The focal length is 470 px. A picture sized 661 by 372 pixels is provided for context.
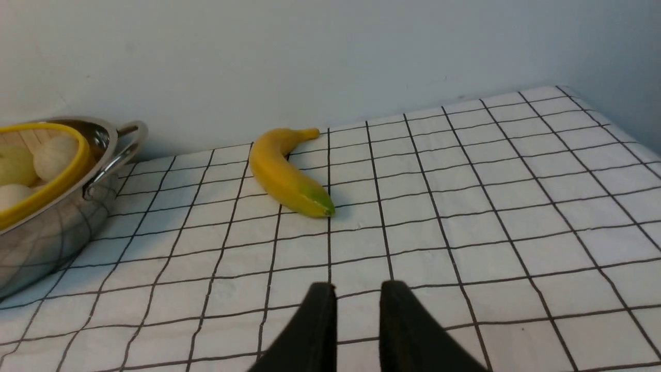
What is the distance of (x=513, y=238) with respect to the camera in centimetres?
35.5

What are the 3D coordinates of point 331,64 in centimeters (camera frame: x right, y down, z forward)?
(-1.0, -14.5, 52.2)

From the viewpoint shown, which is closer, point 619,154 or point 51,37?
point 619,154

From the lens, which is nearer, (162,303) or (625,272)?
(625,272)

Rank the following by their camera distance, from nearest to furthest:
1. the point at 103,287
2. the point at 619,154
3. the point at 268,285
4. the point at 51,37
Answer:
the point at 268,285
the point at 103,287
the point at 619,154
the point at 51,37

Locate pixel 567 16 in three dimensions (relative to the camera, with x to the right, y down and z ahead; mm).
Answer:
(246, -193, 510)

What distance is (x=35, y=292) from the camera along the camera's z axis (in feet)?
1.306

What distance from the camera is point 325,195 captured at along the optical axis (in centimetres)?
41.2

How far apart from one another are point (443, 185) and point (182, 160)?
0.316m

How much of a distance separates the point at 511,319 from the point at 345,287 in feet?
0.377

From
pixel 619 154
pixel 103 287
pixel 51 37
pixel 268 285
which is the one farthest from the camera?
pixel 51 37

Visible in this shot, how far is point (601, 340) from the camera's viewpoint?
272 mm

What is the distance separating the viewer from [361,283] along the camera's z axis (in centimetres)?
34.4

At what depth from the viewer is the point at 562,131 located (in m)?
0.472

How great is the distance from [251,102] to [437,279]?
317 millimetres

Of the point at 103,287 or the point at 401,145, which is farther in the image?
the point at 401,145

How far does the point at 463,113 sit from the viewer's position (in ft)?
1.771

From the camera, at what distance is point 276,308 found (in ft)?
1.115

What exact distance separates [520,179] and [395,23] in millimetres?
213

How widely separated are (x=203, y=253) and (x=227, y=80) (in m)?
0.213

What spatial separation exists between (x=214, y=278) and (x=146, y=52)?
0.882 ft

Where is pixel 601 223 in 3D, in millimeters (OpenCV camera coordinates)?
(196, 22, 352)

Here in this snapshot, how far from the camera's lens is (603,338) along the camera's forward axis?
27.4cm
